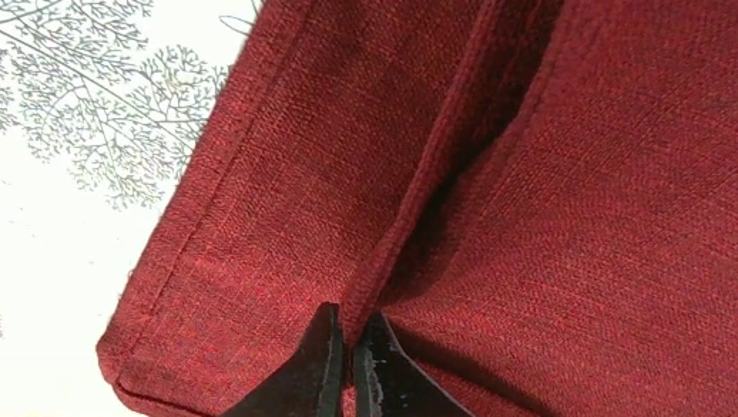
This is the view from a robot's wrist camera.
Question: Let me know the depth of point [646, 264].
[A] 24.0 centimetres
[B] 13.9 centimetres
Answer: [B]

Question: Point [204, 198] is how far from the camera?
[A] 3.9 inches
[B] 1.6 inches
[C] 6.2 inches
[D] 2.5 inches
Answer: [C]

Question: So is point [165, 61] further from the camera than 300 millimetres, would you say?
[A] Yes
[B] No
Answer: [B]

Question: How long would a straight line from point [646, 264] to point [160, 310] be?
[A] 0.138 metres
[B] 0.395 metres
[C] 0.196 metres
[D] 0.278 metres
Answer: [A]

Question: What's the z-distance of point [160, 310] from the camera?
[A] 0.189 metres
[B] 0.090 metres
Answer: [A]

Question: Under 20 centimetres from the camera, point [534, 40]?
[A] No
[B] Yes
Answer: [B]

